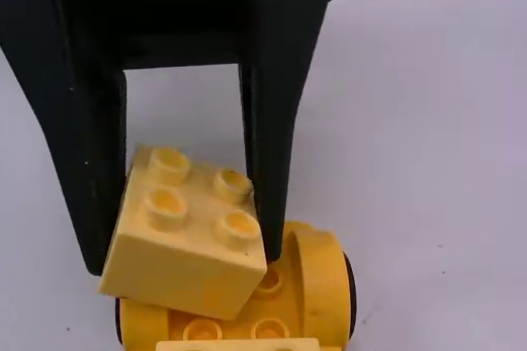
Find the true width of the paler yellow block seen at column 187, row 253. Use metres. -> 0.031 meters
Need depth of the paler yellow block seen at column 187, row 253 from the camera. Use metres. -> 0.080 meters
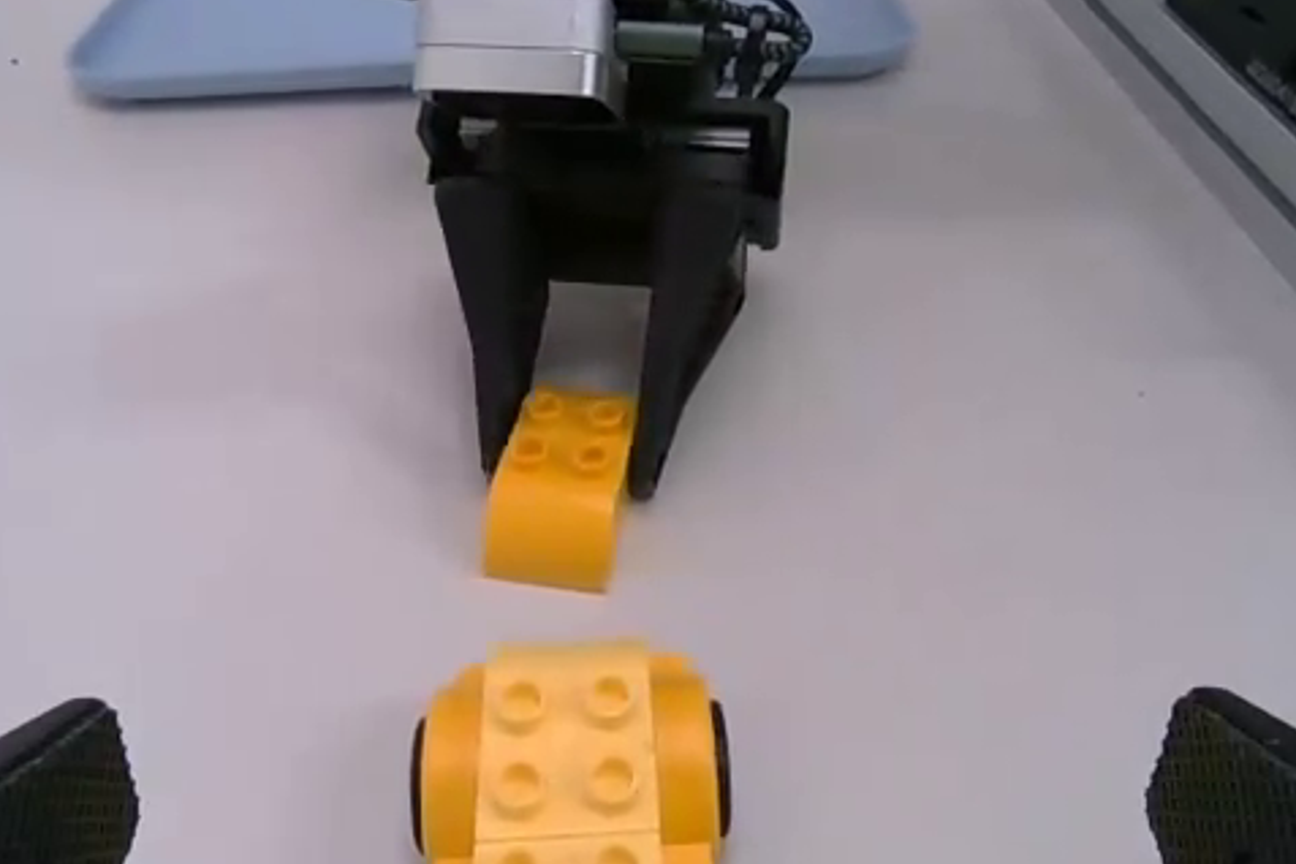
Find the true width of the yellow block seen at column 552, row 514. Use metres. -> 0.033 meters
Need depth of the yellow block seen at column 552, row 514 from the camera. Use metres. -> 0.258 meters
